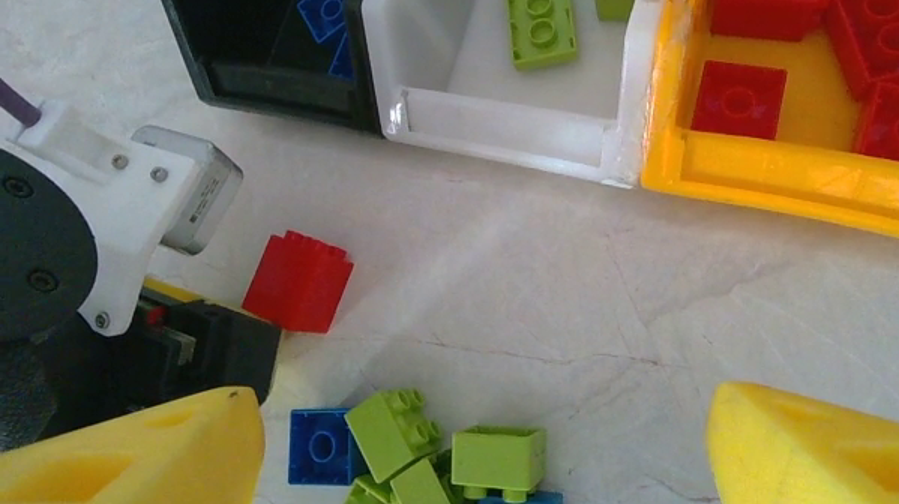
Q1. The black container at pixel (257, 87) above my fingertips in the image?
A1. yes

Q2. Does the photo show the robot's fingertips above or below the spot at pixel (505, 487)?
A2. above

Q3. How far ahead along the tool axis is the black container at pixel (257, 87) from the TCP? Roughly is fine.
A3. approx. 9 inches

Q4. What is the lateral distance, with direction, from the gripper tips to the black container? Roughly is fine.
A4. 5 inches to the left

